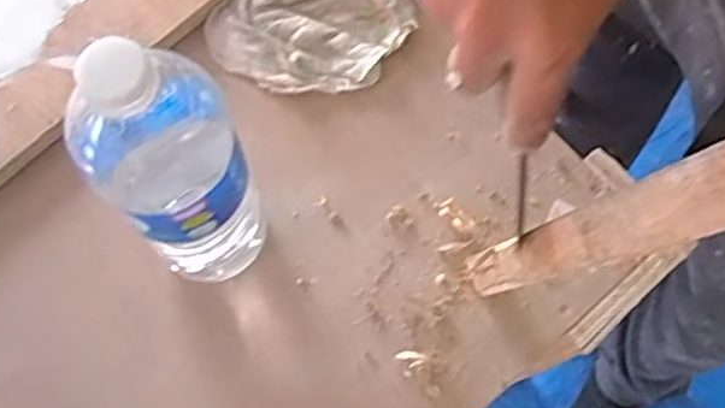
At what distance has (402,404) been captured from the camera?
1.719ft

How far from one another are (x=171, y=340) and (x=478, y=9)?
0.359m

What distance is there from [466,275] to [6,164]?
34.2 cm

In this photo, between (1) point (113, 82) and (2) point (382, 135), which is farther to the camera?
(2) point (382, 135)

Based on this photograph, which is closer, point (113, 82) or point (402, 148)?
point (113, 82)

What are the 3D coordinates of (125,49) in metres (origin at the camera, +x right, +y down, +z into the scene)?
(-0.101, -0.066, 0.325)

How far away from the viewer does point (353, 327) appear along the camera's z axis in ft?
1.770

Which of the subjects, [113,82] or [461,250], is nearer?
[113,82]

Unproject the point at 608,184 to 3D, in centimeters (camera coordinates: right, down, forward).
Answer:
(18.4, -1.5, 57.2)

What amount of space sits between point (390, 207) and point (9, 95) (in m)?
0.298

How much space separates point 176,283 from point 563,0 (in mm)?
370

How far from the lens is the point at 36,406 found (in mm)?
532

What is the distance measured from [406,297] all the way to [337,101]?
0.527 feet

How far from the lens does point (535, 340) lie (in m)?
0.541

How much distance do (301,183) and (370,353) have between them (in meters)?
0.133

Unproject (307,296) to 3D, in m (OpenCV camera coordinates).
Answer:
(-0.039, 0.065, 0.547)

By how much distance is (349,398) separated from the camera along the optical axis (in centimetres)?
52.5

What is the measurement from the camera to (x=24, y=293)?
550 mm

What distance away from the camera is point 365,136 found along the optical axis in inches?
22.96

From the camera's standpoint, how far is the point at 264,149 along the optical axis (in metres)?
0.578

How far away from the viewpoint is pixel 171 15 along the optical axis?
58.7 centimetres
